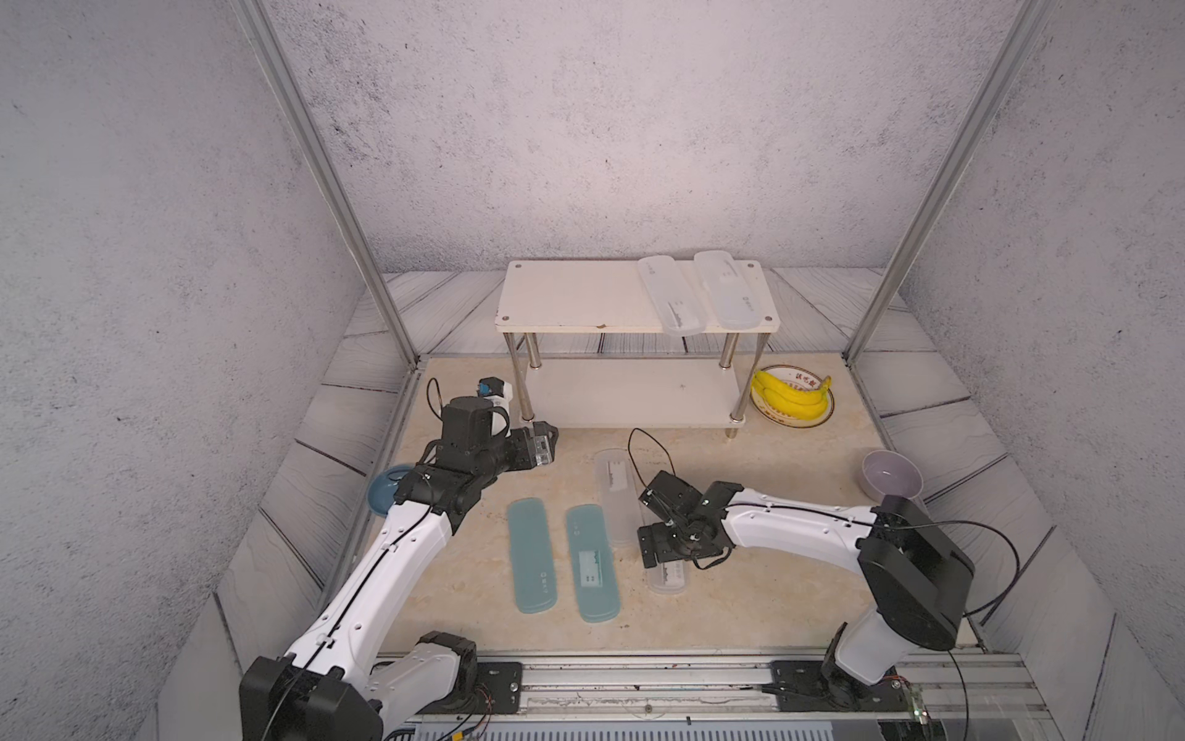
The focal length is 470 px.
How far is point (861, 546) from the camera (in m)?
0.472
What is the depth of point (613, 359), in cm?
126.0
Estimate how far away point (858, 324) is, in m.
1.194
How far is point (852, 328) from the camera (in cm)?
121.4
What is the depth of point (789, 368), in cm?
118.2
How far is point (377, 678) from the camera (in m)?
0.516
